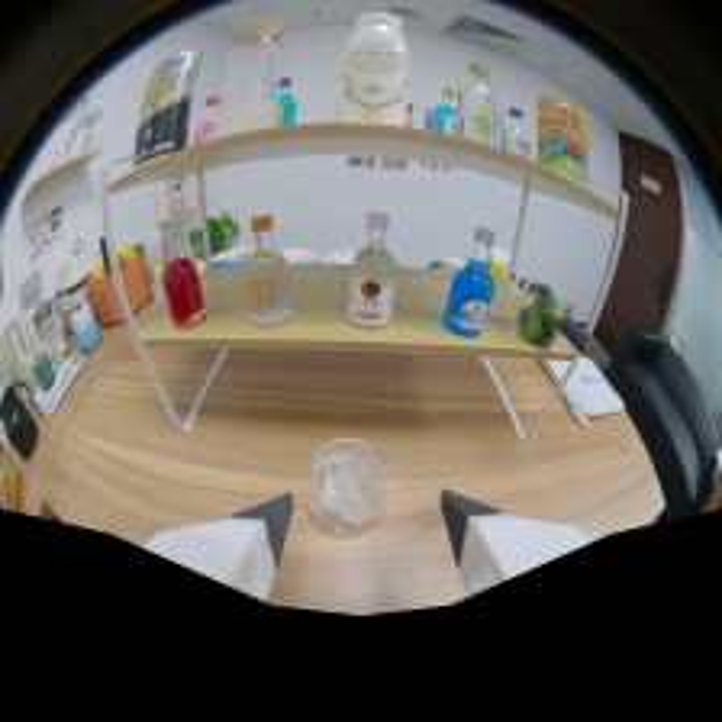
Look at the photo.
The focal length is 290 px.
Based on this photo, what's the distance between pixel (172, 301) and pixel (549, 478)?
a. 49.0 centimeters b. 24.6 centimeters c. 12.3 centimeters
a. 49.0 centimeters

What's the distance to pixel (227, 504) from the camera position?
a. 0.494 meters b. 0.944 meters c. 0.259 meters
c. 0.259 meters

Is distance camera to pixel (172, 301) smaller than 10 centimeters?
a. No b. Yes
a. No

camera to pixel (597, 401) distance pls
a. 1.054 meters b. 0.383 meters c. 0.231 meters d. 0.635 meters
b. 0.383 meters

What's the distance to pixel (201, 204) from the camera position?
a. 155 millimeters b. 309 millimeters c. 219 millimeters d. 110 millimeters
b. 309 millimeters

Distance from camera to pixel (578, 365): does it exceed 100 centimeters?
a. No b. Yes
a. No

